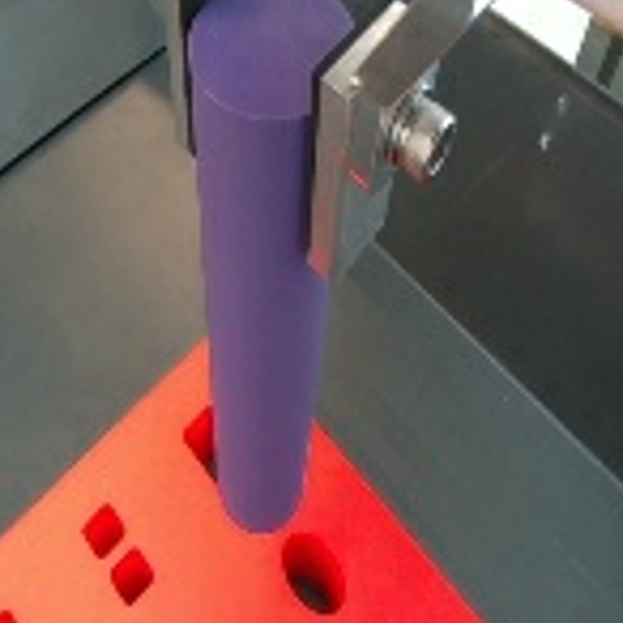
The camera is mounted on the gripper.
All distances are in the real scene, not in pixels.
dist the point at (168,202) to the point at (450,531)? Use a full sentence. Measured point to point, the point at (168,202) and the point at (450,531) are 0.272 m apart.
For my depth test, please say which of the point at (386,44) and the point at (172,202) is the farther object. Use a full sentence. Of the point at (386,44) and the point at (172,202), the camera is farther from the point at (172,202).
Quick sanity check: the point at (539,539) more than 0.19 m out from the camera? Yes
depth check: the point at (74,49) beyond the point at (450,531)? Yes
Distance of the point at (168,202) from camera < 0.33 m? No
Find the distance between the point at (108,441) and the camera. Use a full sentence. Along the camera's viewing axis, the point at (108,441) is 0.365 m out.
